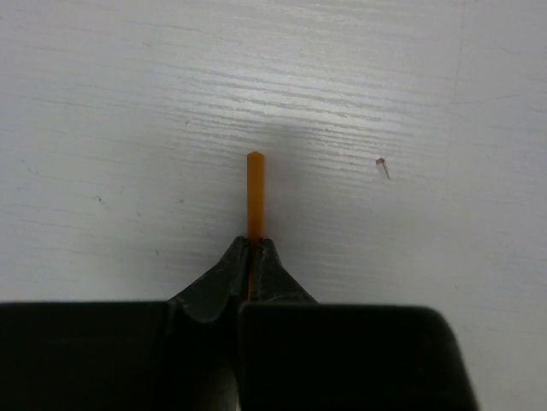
The picture puts point (77, 134) at a depth of 14.0 cm.
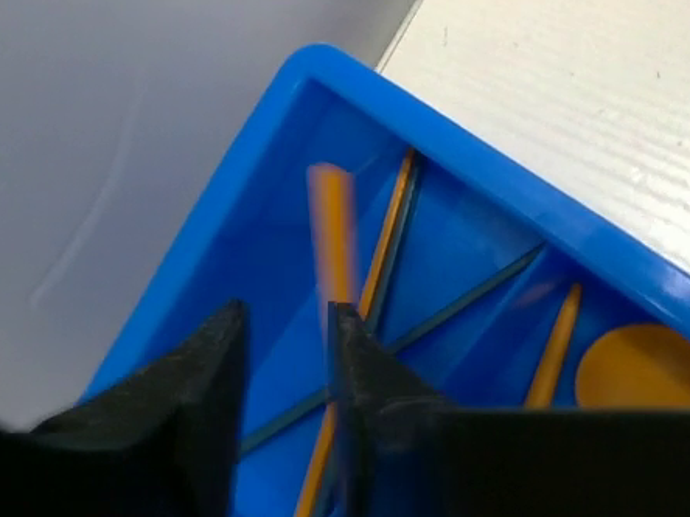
The picture puts point (80, 418) at a depth of 7.6 cm.
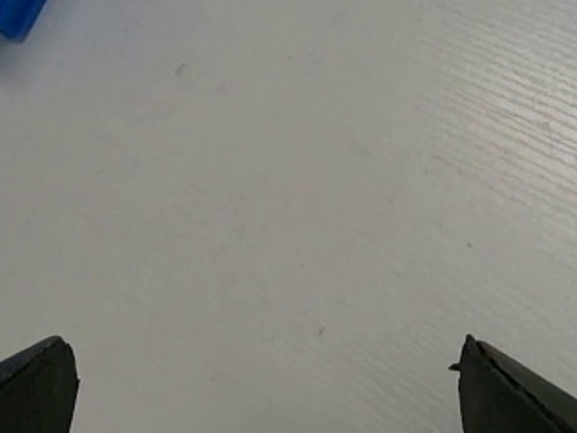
The picture puts point (433, 88) at a depth of 29.8 cm.
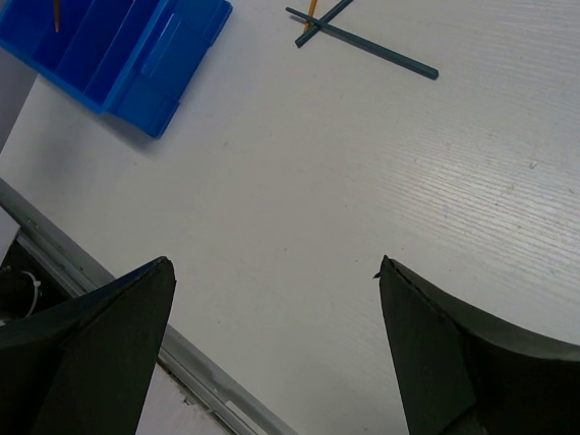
The picture puts point (566, 49) at a depth of 30.7 cm.
